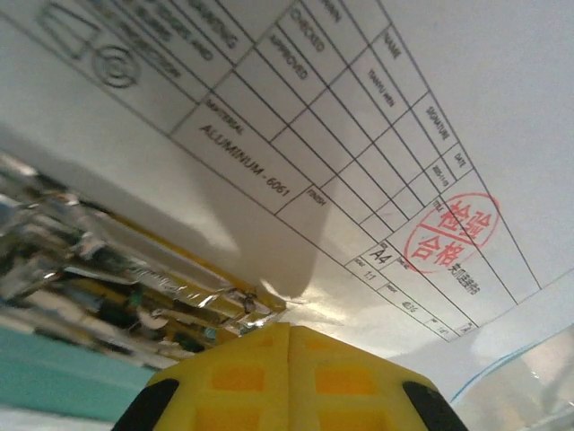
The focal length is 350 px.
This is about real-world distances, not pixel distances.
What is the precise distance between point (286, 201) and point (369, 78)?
0.092 feet

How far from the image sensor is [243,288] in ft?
0.284

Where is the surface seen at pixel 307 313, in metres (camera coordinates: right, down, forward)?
(0.006, 0.027, 0.098)

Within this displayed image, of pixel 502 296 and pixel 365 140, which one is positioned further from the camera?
pixel 502 296

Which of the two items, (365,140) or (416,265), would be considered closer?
(365,140)

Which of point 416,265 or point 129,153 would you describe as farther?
point 416,265

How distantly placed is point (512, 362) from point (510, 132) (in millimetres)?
125

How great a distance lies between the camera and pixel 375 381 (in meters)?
0.064

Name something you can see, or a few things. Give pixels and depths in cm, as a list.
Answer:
- stamped sheet (359, 135): 6.7 cm

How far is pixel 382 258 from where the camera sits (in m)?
0.090

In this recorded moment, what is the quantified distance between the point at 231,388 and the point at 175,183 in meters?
0.042

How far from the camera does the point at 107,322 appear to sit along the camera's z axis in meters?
0.081

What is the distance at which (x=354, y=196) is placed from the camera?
7.6 cm

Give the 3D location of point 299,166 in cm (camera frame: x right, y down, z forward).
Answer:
(0.3, -1.0, 6.9)

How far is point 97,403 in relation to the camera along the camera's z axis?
9.8 cm

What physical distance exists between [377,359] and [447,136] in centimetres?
4.8

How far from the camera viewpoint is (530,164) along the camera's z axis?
0.268ft

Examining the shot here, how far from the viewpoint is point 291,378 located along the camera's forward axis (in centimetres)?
6.4
